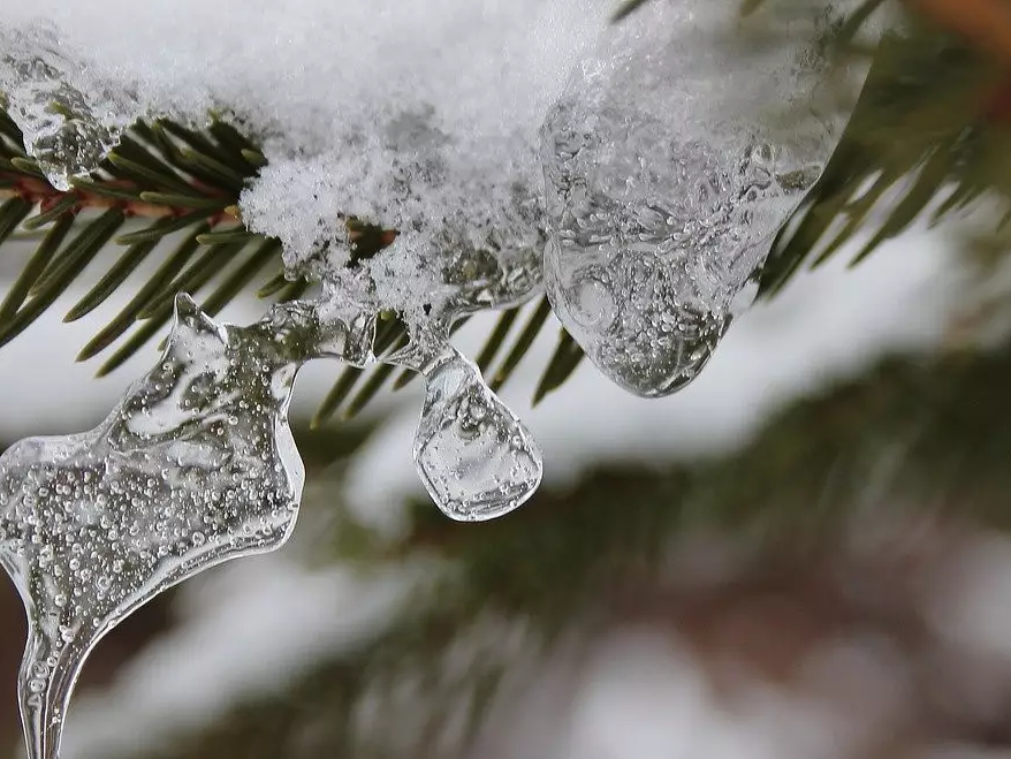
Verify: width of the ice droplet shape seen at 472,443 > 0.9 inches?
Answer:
nope
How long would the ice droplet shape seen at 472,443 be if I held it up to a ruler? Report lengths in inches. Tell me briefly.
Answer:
At its longest, the ice droplet shape seen at 472,443 measures roughly 0.6 inches.
